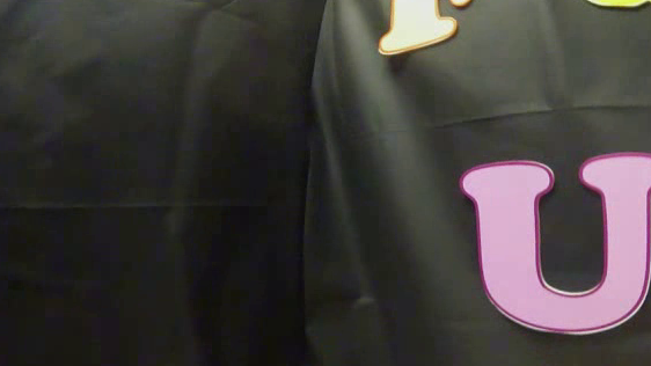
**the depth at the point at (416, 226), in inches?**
23.5 in or so.

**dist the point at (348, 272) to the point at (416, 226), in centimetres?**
About 18.3 cm.

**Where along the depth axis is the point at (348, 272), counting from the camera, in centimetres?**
Depth: 68.8 cm.

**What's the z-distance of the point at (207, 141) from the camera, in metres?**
Looks like 0.552 m.

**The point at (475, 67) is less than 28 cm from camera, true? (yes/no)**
No

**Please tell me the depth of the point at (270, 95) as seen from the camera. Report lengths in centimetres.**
About 66.0 cm.

